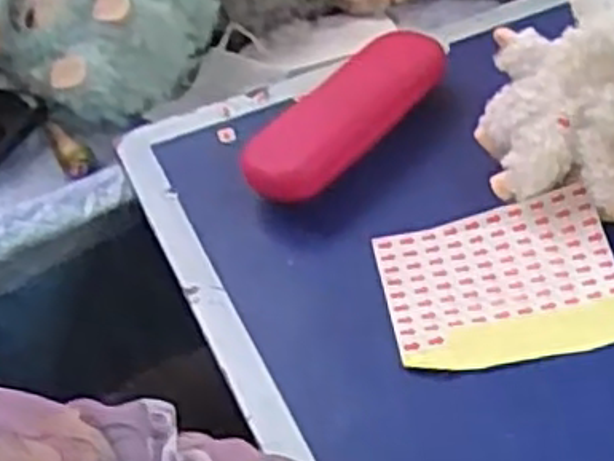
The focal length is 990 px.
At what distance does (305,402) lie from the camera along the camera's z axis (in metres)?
0.48

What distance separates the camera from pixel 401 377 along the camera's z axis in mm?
476

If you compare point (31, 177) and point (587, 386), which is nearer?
point (587, 386)

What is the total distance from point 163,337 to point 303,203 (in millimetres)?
185

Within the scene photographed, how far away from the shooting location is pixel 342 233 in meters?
0.54

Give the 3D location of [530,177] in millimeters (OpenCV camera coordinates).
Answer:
(119, -28, 521)

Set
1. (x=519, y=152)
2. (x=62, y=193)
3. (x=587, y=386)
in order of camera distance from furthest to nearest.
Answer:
(x=62, y=193)
(x=519, y=152)
(x=587, y=386)

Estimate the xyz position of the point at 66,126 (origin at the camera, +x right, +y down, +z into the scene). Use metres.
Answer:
(-0.151, -0.065, 0.671)

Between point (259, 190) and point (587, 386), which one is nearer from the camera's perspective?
point (587, 386)

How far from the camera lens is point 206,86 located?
0.68m

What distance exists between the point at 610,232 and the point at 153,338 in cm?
32.2

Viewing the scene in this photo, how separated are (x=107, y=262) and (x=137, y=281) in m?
0.03

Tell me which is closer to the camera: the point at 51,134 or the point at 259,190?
the point at 259,190

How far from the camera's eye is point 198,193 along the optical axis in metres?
0.58

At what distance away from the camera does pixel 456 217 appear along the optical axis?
21.01 inches

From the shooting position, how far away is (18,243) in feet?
2.00

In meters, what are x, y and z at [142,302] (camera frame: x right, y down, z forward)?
(-0.106, 0.048, 0.674)

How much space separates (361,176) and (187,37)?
184mm

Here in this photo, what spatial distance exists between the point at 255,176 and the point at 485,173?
126 mm

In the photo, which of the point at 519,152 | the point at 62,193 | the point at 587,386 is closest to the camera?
the point at 587,386

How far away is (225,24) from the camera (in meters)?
0.68

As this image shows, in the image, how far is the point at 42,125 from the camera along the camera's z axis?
67.3 centimetres

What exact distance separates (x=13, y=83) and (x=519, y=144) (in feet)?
1.15
